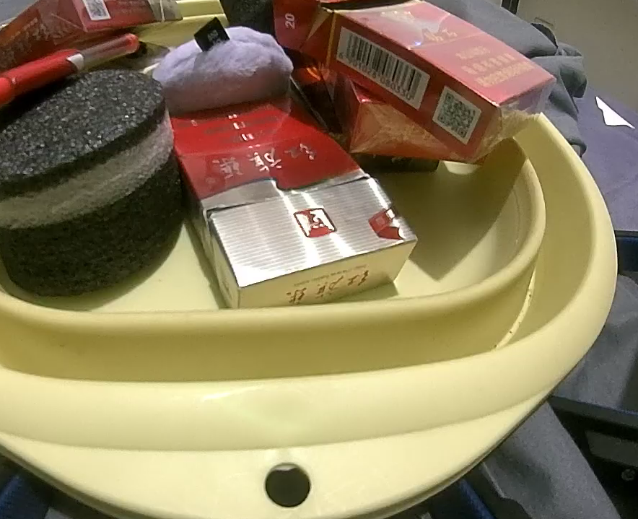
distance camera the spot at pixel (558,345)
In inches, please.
around 4 inches
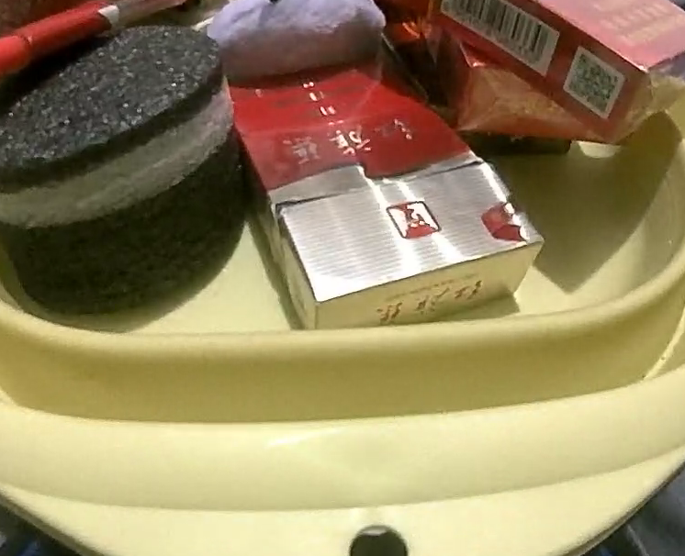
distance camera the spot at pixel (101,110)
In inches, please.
around 4 inches
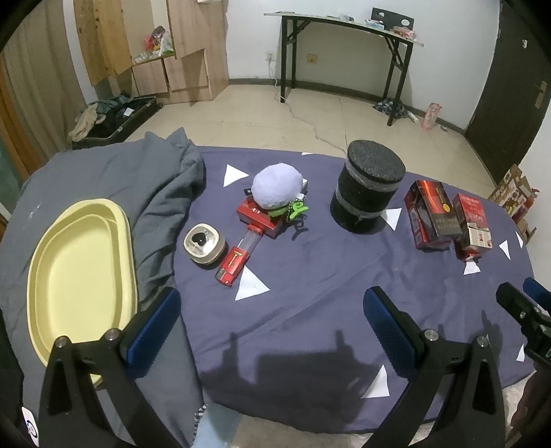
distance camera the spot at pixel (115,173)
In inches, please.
around 12 inches
